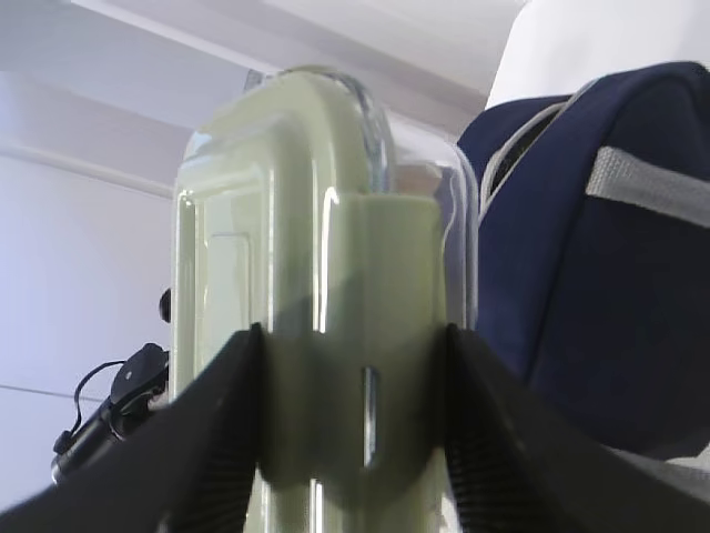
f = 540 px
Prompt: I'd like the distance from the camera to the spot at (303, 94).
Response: 0.115 m.

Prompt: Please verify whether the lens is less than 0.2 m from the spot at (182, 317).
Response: Yes.

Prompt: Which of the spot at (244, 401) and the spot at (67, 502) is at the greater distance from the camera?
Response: The spot at (244, 401).

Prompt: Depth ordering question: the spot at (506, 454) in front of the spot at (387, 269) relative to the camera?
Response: Yes.

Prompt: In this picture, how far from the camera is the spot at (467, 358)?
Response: 0.098 m.

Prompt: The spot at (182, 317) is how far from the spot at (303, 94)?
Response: 0.080 m.

